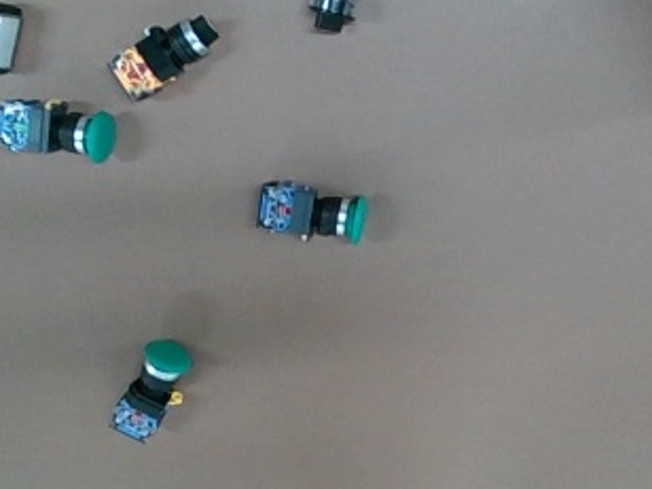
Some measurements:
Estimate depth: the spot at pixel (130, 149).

64.1 cm.

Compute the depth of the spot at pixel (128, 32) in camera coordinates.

61.9 cm.

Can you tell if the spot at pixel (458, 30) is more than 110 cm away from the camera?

No.

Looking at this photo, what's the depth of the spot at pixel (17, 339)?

68.8 cm.

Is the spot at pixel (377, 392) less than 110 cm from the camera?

Yes.

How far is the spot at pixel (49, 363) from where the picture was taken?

69.1 cm.

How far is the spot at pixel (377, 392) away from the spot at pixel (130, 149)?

27.4 cm.

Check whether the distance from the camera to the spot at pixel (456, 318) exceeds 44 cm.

Yes.

